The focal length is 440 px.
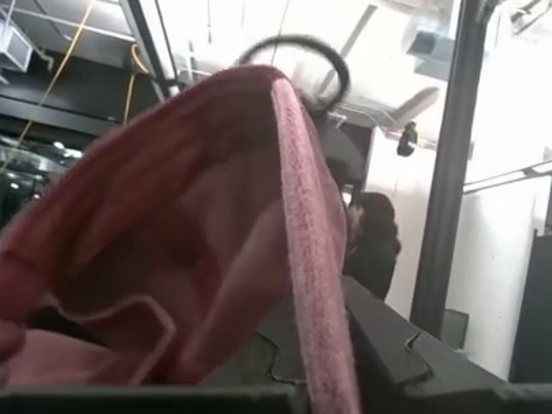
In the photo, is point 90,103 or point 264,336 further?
point 90,103

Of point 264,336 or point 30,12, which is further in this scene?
point 30,12

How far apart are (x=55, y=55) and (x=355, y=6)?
336.3cm

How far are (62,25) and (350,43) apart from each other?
2.754 meters

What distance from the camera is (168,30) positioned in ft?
8.294

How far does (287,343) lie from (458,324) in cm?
392.5

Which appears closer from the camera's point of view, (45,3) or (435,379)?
(435,379)

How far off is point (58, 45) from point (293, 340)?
5437 mm

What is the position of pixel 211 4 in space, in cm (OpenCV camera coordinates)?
(-50.7, -157.9, 351.0)

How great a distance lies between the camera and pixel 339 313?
73 millimetres

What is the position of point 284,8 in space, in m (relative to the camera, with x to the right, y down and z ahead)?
(0.067, -1.485, 3.358)

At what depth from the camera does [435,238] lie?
0.613m

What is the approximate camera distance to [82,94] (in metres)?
4.783

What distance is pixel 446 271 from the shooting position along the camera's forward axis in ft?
1.992

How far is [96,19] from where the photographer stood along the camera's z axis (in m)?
4.056

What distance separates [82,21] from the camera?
13.489ft

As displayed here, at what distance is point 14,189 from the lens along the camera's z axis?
456.4 centimetres

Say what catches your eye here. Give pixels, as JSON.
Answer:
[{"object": "hat", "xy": [160, 231]}]
